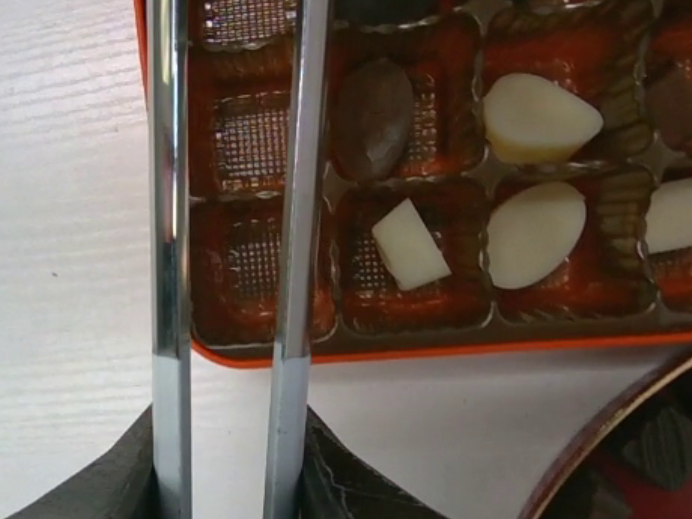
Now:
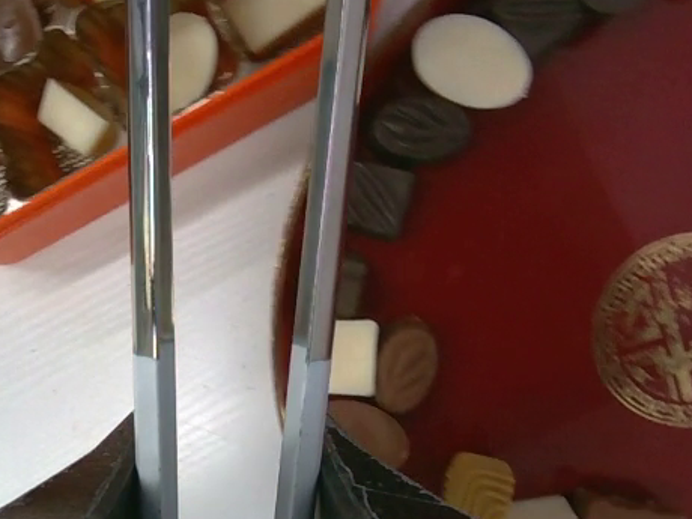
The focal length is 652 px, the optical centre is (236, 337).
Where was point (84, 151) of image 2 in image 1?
[408, 284]
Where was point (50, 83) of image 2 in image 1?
[405, 203]
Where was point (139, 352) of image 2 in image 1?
moved
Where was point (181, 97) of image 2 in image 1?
[527, 269]
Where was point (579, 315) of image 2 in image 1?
out of view
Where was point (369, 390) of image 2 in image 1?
out of view
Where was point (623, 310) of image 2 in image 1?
out of view
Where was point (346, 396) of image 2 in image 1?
out of view
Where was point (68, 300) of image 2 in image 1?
hidden
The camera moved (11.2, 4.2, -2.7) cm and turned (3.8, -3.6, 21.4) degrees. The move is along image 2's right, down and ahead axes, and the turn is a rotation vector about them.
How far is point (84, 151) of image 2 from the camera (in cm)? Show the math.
Same point in image 1: (408, 284)
Lens distortion: small
Without the rotation = (408, 284) rotated by (-3.8, 3.6, -21.4) degrees = (427, 259)
Disparity in x = 427 − 84 = 343 px
Pixels from centre = 427 − 236 = 191 px
Depth = (focal length × move right − pixels from centre × move ahead) ÷ disparity = (652 × 11.2 − 191 × (-2.7)) ÷ 343 = (7302.4 − (-515.7)) ÷ 343 = 7818.1 ÷ 343 = 22.8 cm
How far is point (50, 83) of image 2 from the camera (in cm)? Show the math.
Same point in image 1: (405, 203)
Lens distortion: small
Without the rotation = (405, 203) rotated by (-3.8, 3.6, -21.4) degrees = (393, 185)
Disparity in x = 393 − 50 = 343 px
Pixels from centre = 393 − 236 = 157 px
Depth = (focal length × move right − pixels from centre × move ahead) ÷ disparity = (652 × 11.2 − 157 × (-2.7)) ÷ 343 = (7302.4 − (-423.9)) ÷ 343 = 7726.3 ÷ 343 = 22.5 cm
